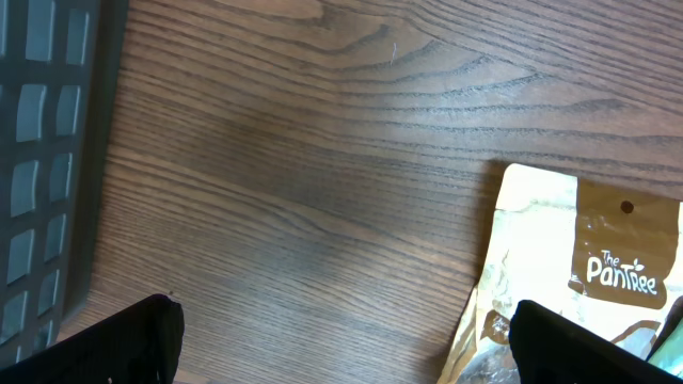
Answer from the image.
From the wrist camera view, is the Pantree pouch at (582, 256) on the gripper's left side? no
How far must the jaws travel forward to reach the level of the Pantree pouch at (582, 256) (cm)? 8.7 cm
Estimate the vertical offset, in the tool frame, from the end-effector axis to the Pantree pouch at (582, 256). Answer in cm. down: 4.5 cm
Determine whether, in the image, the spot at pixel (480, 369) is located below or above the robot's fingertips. below
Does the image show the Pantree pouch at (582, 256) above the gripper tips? yes
